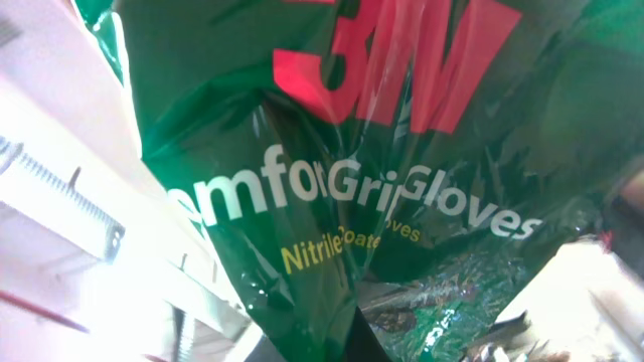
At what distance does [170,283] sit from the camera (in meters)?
2.336

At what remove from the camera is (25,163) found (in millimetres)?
1717

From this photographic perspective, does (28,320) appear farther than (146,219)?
No

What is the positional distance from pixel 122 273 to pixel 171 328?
0.599 m

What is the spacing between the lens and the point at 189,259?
8.911 ft

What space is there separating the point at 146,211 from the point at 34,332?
97.8 cm

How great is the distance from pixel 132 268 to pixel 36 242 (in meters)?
0.512

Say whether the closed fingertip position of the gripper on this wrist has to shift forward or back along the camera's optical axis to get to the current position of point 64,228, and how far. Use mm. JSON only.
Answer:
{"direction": "forward", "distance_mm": 1643}

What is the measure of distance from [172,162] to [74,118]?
2.620m

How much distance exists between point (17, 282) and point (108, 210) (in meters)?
0.571

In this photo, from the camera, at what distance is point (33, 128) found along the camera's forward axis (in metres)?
1.899

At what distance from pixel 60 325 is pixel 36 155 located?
0.976 metres

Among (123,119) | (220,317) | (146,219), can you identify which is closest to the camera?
(123,119)

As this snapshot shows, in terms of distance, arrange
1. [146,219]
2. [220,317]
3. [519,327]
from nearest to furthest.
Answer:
[519,327] → [146,219] → [220,317]

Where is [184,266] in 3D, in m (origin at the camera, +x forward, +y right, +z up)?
(2.593, -1.071, -0.696)

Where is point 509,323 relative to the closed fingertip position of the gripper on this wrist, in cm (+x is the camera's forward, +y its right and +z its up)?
(45.3, 32.3, -20.8)

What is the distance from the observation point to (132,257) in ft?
6.902

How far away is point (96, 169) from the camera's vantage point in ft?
7.247

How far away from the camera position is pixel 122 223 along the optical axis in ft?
7.156

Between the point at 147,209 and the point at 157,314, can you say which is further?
the point at 147,209

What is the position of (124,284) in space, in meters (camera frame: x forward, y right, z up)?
(2.034, -1.224, -0.656)

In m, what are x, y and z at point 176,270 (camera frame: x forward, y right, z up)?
(2.470, -1.082, -0.694)

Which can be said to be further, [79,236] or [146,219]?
[146,219]

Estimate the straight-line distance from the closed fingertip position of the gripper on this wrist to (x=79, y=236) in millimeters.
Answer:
2184

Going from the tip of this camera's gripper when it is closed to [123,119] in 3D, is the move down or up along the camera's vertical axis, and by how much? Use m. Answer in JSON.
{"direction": "up", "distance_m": 0.448}

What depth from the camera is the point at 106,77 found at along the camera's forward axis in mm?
2045

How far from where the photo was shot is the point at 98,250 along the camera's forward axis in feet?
6.147
